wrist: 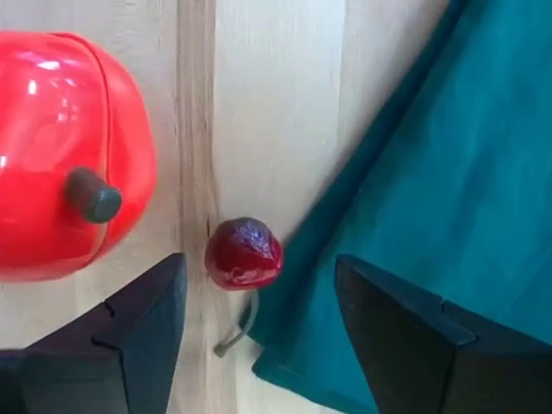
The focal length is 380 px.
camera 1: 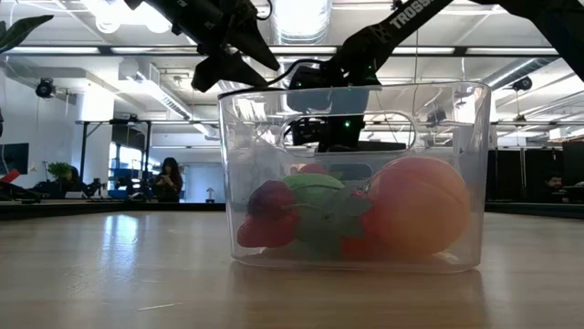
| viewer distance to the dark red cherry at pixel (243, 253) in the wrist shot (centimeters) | 11 |
